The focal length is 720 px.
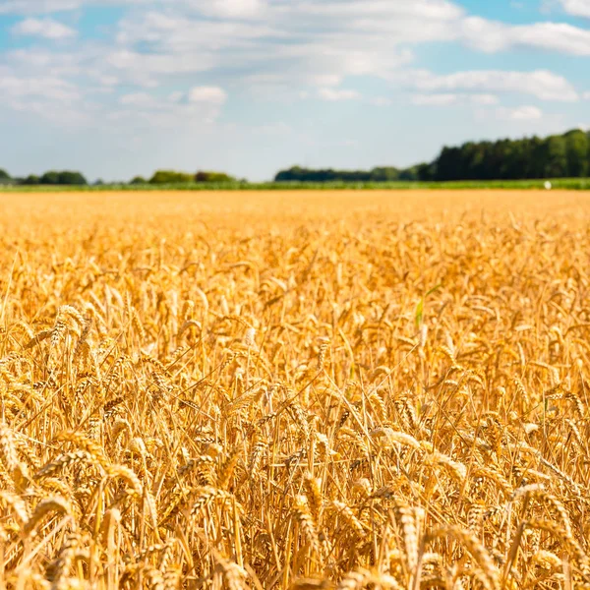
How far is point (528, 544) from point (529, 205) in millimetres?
26746

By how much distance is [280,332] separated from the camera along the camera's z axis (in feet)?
14.1

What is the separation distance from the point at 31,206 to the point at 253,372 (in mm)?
25973

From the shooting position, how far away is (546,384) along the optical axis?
3.89 meters

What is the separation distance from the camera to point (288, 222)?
15.8 m

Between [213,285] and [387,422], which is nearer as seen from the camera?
[387,422]

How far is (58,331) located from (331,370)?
1454mm

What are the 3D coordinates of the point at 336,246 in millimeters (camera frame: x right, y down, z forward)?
(530, -617, 9156)

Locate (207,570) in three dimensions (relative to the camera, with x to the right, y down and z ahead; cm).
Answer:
(-23, 72, 189)

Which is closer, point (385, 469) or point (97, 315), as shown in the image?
point (385, 469)

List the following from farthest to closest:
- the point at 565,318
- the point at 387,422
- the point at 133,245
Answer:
1. the point at 133,245
2. the point at 565,318
3. the point at 387,422

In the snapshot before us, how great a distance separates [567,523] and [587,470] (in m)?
1.22

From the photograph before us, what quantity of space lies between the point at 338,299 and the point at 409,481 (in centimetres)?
396

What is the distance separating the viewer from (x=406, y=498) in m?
1.92

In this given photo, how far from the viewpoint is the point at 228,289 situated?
194 inches

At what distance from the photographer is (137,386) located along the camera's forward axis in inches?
99.7

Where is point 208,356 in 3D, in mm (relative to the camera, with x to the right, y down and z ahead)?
(-457, 326, 3832)

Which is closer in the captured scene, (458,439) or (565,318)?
(458,439)

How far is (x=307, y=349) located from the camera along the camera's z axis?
4242 millimetres

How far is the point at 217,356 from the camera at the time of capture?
4016 mm

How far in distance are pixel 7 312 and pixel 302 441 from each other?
2.13 metres

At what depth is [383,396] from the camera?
353cm

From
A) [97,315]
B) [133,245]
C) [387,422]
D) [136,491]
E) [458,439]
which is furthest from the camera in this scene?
[133,245]
